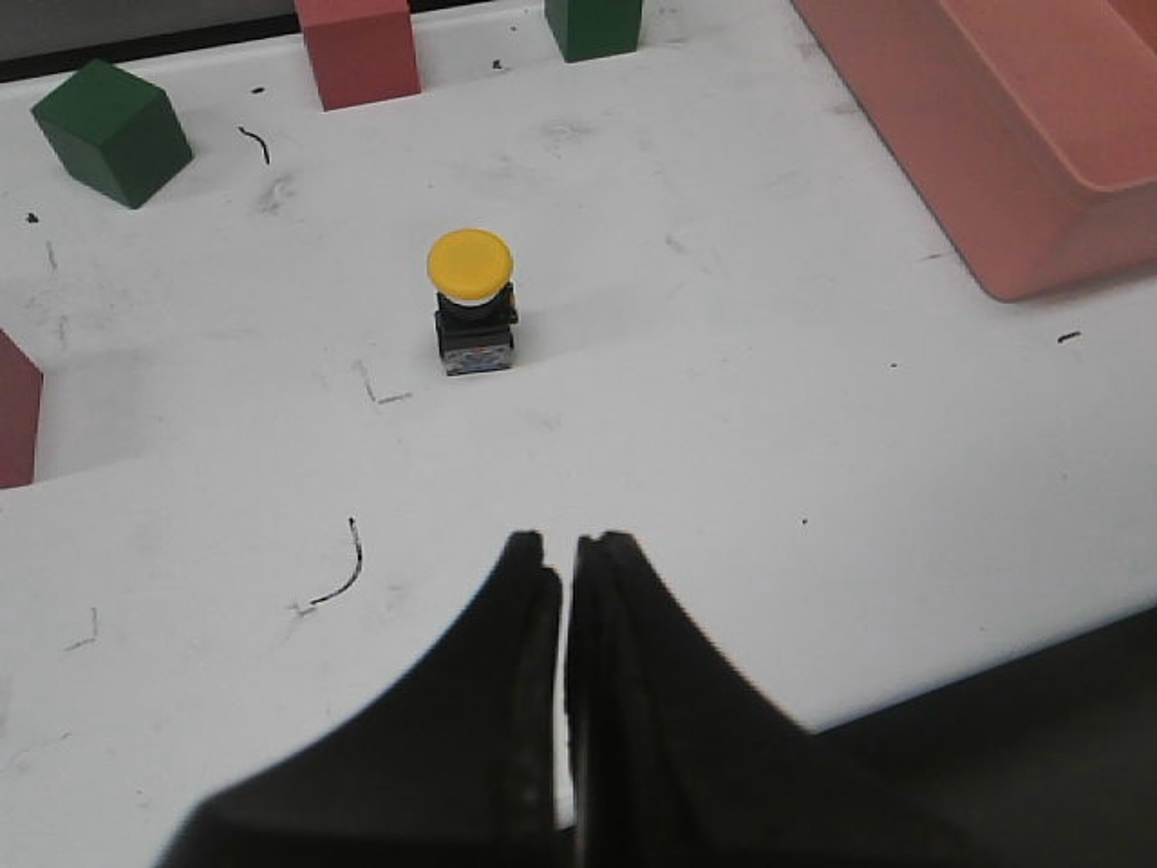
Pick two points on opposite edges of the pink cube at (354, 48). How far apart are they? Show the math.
Physical span ≈ 5.7 cm
Edges: (310, 56), (412, 39)
Apparent span = √((412 − 310)² + (56 − 39)²) = 103 px
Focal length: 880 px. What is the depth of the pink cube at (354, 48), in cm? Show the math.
Depth = focal length × physical span / apparent span = 880 × 5.7 / 103 = 48.7 cm
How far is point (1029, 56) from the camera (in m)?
0.585
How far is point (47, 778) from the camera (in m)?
0.345
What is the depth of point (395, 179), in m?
0.507
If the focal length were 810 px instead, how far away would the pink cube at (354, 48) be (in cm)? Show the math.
Depth = focal length × physical span / apparent span = 810 × 5.7 / 103 = 44.8 cm
